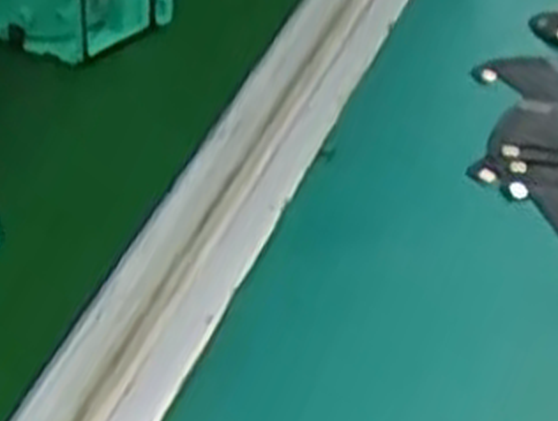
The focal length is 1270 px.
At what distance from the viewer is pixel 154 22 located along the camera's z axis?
1.603ft

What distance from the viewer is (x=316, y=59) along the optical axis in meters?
0.467

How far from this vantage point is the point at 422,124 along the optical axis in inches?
17.78

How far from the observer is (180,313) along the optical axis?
1.244 feet

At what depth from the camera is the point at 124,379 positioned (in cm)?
35.9

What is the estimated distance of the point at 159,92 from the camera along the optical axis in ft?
1.598

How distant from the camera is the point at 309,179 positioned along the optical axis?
42.7cm

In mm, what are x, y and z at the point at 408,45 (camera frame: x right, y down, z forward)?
(49, -62, 485)

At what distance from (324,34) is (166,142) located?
0.071m

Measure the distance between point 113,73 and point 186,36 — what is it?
0.038m

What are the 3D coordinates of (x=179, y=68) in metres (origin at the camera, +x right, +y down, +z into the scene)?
(-0.039, -0.055, 0.496)

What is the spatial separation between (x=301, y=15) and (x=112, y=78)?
0.076m

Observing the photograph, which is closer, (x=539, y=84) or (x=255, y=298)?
(x=255, y=298)

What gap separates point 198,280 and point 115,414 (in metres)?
0.058

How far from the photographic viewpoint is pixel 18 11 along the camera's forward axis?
470 millimetres

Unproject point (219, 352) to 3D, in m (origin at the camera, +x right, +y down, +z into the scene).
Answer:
(-0.017, 0.042, 0.372)

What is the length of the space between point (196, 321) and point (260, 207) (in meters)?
0.054

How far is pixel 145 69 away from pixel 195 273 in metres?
0.125

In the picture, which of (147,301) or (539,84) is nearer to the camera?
(147,301)

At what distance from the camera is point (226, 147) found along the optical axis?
0.437 meters
